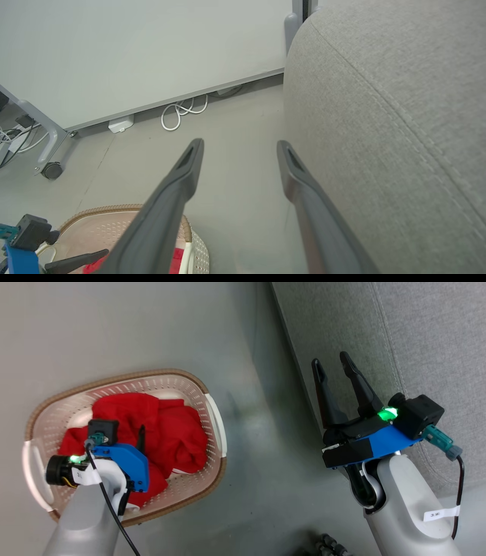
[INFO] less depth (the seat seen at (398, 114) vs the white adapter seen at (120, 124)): The seat.
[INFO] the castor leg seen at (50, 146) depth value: 678 millimetres.
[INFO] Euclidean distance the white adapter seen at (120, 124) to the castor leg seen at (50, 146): 265 millimetres.
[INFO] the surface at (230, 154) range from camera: 559 millimetres.
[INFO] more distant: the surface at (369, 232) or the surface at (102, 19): The surface at (102, 19).
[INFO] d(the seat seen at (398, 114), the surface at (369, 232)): 83 millimetres.
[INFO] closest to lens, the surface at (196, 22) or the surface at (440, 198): The surface at (440, 198).
